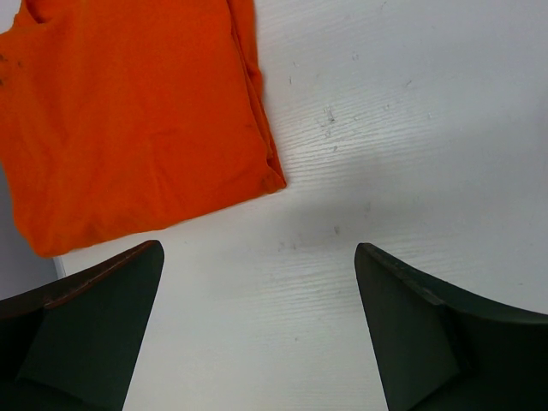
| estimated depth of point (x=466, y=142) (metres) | 0.23 |
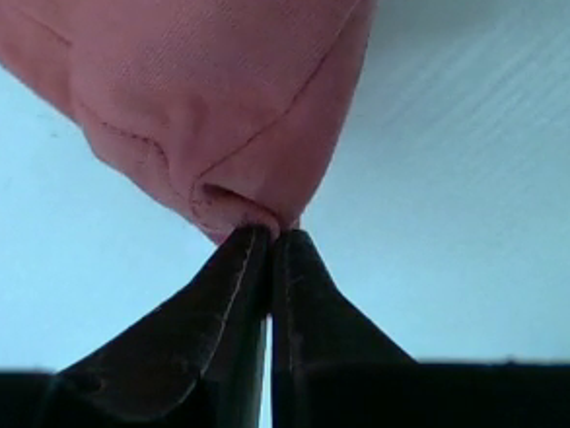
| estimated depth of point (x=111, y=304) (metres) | 0.25 |
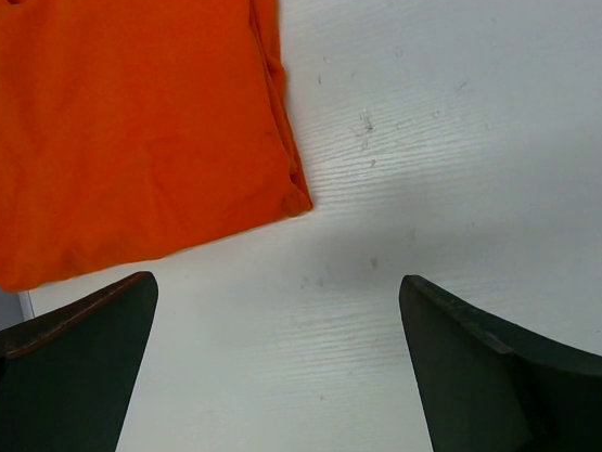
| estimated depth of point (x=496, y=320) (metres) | 0.10 |
